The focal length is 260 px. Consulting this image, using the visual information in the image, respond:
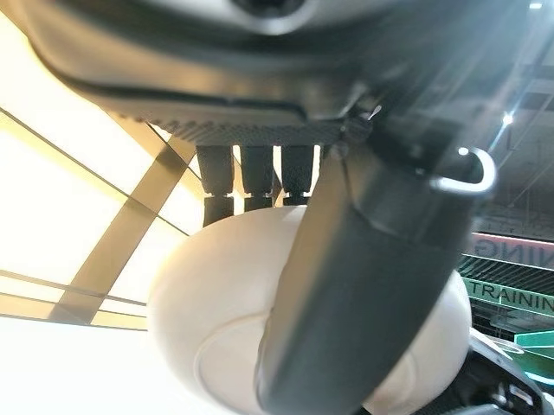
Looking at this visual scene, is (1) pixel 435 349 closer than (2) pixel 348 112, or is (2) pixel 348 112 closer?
(2) pixel 348 112

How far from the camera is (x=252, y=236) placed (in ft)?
0.310

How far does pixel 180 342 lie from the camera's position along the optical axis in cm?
10.3

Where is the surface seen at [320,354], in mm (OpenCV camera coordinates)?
(8, 36, 70)

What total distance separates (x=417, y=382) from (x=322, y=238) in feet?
0.351

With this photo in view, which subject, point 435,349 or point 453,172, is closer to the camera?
point 453,172

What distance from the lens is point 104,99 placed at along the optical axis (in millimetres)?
60

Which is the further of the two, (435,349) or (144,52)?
(435,349)

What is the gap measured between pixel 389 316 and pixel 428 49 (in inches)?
2.41

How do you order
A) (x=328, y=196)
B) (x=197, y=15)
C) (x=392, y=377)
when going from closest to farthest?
(x=197, y=15)
(x=328, y=196)
(x=392, y=377)

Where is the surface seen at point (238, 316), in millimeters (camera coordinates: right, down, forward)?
(-18, 35, 94)

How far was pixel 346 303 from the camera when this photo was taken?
0.215 feet

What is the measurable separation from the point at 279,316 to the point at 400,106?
0.066 metres

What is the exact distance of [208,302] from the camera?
9.7 centimetres

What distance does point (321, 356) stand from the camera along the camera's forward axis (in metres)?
0.070

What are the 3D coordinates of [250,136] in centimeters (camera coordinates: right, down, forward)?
(-1.1, -2.5, 7.7)

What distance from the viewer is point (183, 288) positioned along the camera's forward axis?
0.331 feet

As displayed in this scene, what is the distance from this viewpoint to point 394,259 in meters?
0.061

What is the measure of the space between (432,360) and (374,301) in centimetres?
8.6

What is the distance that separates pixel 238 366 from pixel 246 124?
85 millimetres

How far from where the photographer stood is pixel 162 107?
6.2 cm

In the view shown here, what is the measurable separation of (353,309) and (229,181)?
0.083 meters

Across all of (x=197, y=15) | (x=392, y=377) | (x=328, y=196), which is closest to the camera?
(x=197, y=15)
